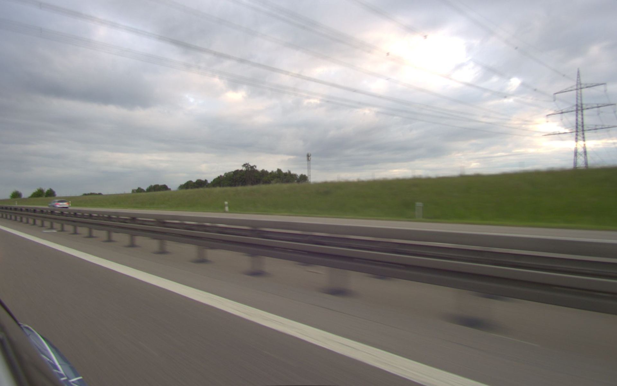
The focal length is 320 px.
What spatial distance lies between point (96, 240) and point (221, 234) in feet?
18.4

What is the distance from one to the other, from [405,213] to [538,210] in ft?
25.8

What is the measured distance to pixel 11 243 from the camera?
36.7 feet

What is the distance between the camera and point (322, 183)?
41400 mm

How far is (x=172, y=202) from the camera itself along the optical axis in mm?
48703

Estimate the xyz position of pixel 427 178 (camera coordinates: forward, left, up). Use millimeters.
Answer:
(33114, -12746, 1357)

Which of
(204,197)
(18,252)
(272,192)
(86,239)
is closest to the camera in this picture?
(18,252)

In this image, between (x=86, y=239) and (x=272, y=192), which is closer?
(x=86, y=239)

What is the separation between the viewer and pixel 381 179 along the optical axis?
36.3 meters

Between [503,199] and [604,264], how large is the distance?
62.1ft

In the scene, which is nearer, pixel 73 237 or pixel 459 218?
pixel 73 237

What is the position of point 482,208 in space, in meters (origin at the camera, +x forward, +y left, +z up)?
(21.23, -11.83, -1.08)

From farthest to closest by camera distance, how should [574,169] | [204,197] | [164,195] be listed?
1. [164,195]
2. [204,197]
3. [574,169]

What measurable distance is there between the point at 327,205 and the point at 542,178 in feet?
56.0

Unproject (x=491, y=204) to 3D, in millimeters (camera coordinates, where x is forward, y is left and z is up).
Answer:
(21305, -12471, -799)

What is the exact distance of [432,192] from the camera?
2639 centimetres

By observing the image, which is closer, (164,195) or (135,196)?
(164,195)

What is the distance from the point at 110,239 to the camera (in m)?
12.9

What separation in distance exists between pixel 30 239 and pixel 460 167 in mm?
33491

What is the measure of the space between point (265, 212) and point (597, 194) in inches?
960

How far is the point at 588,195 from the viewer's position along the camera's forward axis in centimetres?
1925

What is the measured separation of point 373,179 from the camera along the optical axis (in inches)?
1520

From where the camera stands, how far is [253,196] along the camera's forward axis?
40669 mm
